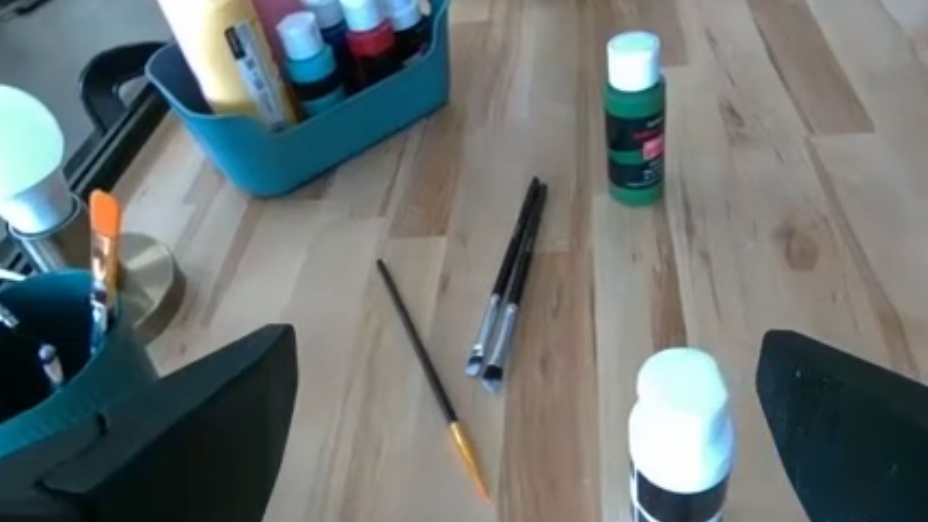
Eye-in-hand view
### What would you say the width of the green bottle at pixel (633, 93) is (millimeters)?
30 millimeters, roughly.

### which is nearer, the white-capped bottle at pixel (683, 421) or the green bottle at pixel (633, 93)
The white-capped bottle is nearer the lens.

